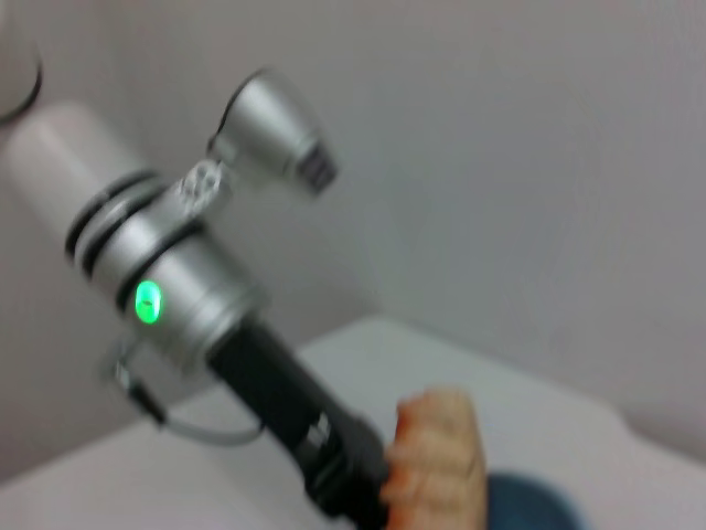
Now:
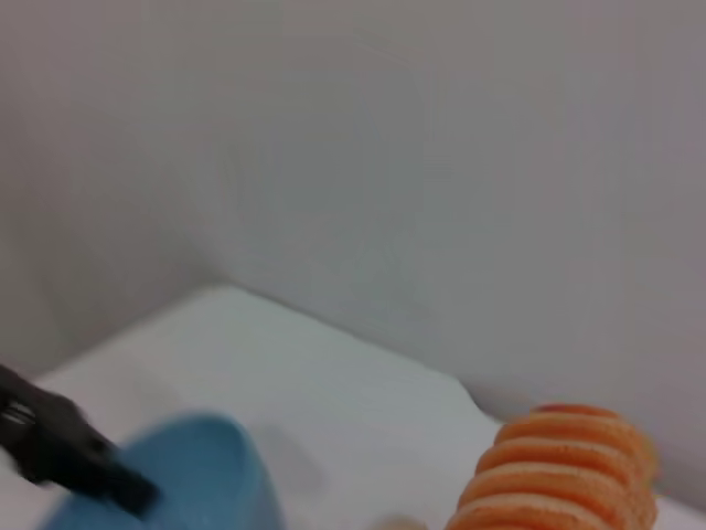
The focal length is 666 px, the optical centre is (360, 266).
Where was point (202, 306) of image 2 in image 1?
[365, 361]
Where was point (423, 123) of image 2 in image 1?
[595, 186]
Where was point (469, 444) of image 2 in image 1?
[636, 499]
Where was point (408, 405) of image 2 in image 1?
[571, 460]
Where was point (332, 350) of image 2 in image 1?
[491, 406]
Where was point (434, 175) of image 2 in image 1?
[604, 234]
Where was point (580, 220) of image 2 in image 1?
out of view
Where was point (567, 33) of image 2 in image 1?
out of view
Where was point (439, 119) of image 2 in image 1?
[612, 182]
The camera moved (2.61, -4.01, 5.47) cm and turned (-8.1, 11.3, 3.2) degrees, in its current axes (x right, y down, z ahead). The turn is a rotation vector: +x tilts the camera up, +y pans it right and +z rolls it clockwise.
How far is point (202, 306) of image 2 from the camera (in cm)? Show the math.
Same point in image 1: (365, 361)
Lens distortion: small
Corrected for the turn = (365, 361) rotated by (8.1, -11.3, -3.2) degrees = (235, 270)
Disparity in y = 270 - 306 = -36 px
Pixels from centre = 270 - 266 = 4 px
Depth = (focal length * move down - pixels from centre * move ahead) / disparity = (666 * (-4.01) - 4 * 5.47) / (-36) = (-2670.66 - 21.88) / (-36) = -2692.54 / (-36) = 74.8 cm
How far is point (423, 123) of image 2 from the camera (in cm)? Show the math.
Same point in image 1: (595, 186)
Lens distortion: small
Corrected for the turn = (595, 186) rotated by (8.1, -11.3, -3.2) degrees = (452, 85)
Disparity in y = 85 - 123 = -38 px
Pixels from centre = 85 - 266 = -181 px
Depth = (focal length * move down - pixels from centre * move ahead) / disparity = (666 * (-4.01) - (-181) * 5.47) / (-38) = (-2670.66 - (-990.07)) / (-38) = -1680.59 / (-38) = 44.2 cm
